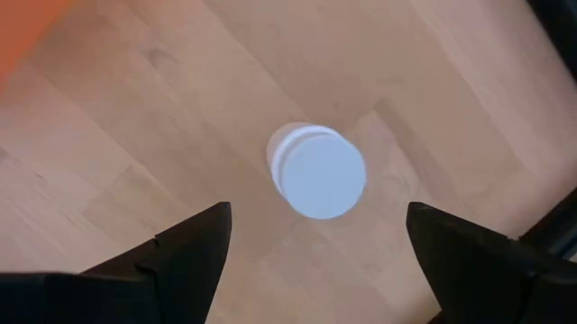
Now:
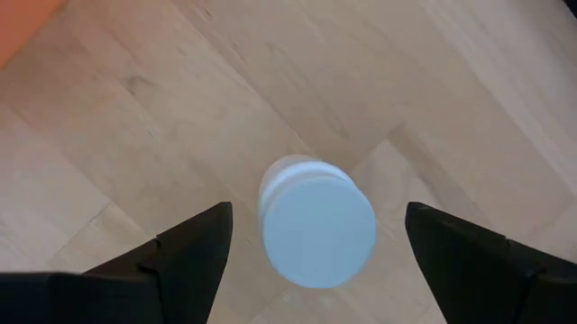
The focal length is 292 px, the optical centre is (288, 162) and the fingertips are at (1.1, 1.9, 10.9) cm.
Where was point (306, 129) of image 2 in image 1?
[305, 99]
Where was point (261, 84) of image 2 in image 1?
[266, 60]
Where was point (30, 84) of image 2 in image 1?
[60, 53]
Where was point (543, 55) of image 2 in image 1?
[505, 42]
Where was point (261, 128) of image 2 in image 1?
[266, 98]
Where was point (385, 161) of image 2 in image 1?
[370, 129]
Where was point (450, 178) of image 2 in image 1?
[423, 145]
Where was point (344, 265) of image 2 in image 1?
[342, 200]
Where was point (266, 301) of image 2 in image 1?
[274, 242]
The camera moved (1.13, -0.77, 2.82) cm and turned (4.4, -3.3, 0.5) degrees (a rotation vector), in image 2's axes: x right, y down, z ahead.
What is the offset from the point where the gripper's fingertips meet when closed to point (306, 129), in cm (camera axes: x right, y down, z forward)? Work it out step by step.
Same point in image 1: (305, 99)
Lens distortion: small
Corrected for the turn = (305, 99) rotated by (-4.4, 3.3, -0.5) degrees = (321, 122)
Shift in x = 321 − 306 = 15 px
Pixels from centre = 321 − 288 = 33 px
Depth = (focal length × move right − pixels from centre × move ahead) ÷ shift = (292 × 1.13 − 33 × 2.82) ÷ 15 = (329.96 − 93.06) ÷ 15 = 236.9 ÷ 15 = 15.8 cm
Right of the camera = (x − centre x) × depth ÷ focal length = (306 − 288) × 15.8 ÷ 292 = 1.0 cm
Down from the camera = (y − centre y) × depth ÷ focal length = (129 − 162) × 15.8 ÷ 292 = -1.8 cm
Offset = (right, down, depth) − fingertips = (1.0, -1.8, 15.8) − (1.1, 1.9, 10.9) = (-0.1, -3.7, 4.9) cm
If I closed now, would that point be between the fingertips? no
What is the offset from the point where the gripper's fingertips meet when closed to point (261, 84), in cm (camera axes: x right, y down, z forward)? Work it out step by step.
Same point in image 1: (266, 60)
Lens distortion: small
Corrected for the turn = (266, 60) rotated by (-4.4, 3.3, -0.5) degrees = (282, 85)
Shift in x = 282 − 261 = 21 px
Pixels from centre = 282 − 288 = -6 px
Depth = (focal length × move right − pixels from centre × move ahead) ÷ shift = (292 × 1.13 − (-6) × 2.82) ÷ 21 = (329.96 − (-16.92)) ÷ 21 = 346.88 ÷ 21 = 16.5 cm
Right of the camera = (x − centre x) × depth ÷ focal length = (261 − 288) × 16.5 ÷ 292 = -1.5 cm
Down from the camera = (y − centre y) × depth ÷ focal length = (84 − 162) × 16.5 ÷ 292 = -4.4 cm
Offset = (right, down, depth) − fingertips = (-1.5, -4.4, 16.5) − (1.1, 1.9, 10.9) = (-2.6, -6.3, 5.6) cm
If I closed now, would that point be between the fingertips? no
